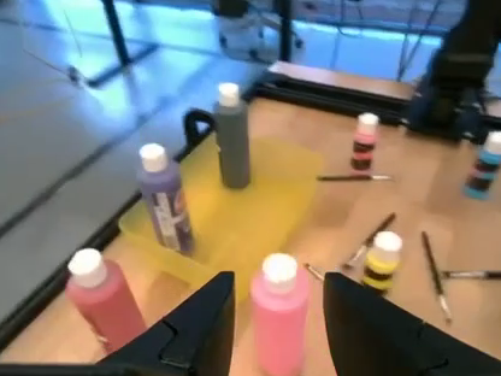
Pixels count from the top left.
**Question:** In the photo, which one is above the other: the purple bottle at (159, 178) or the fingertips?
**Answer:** The purple bottle at (159, 178) appears above the fingertips in the photo.

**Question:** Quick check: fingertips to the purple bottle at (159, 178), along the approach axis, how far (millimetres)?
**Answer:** Something like 333 mm.

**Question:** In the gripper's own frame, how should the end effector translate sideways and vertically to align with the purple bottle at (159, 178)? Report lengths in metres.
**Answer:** Shift 0.104 m left and 0.050 m down.

